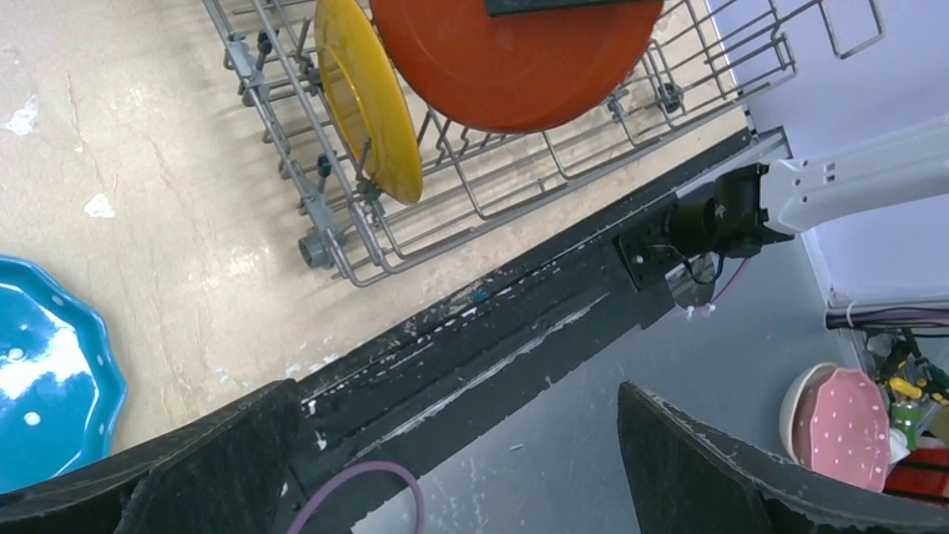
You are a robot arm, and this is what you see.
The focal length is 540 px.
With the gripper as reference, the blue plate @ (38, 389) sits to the left.
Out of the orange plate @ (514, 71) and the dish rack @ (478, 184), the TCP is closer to the orange plate.
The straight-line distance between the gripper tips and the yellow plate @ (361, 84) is 242 millimetres.
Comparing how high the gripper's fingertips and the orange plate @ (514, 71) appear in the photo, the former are lower.
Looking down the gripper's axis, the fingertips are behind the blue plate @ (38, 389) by 110 millimetres.
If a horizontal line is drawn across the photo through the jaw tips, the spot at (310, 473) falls below it.
